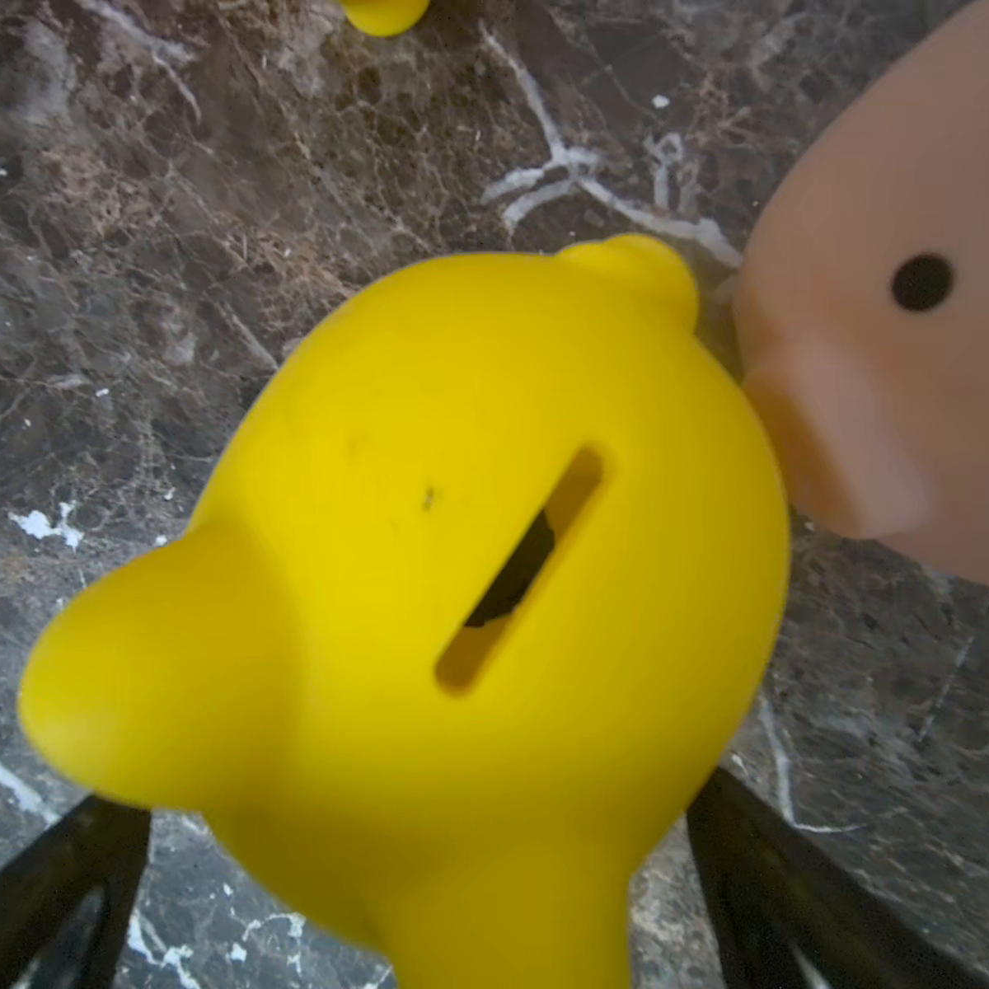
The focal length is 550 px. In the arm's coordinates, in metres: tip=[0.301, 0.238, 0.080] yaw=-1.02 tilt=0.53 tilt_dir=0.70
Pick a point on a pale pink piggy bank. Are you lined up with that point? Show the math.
Pale pink piggy bank: pixel (975, 314)
Spot straight below the gripper: (437, 691)
Error right in the image ≈ 0.080 m
Error up in the image ≈ 0.074 m
Image right, in the arm's axes = (cos(yaw), sin(yaw)) = (cos(-1.02), sin(-1.02)) = (0.523, -0.852)
Image up, in the arm's axes = (-sin(yaw), cos(yaw)) = (0.852, 0.523)
Move = error right * image right + error up * image up = 0.080 * (0.523, -0.852) + 0.074 * (0.852, 0.523) = (0.105, -0.029) m
Goal = tip + move = (0.301, 0.238) + (0.105, -0.029) = (0.406, 0.209) m
Distance to move = sqrt(0.105^2 + (-0.029)^2) = 0.109 m
Lined up (within 0.02 m)? 0.109 >= 0.02, so no
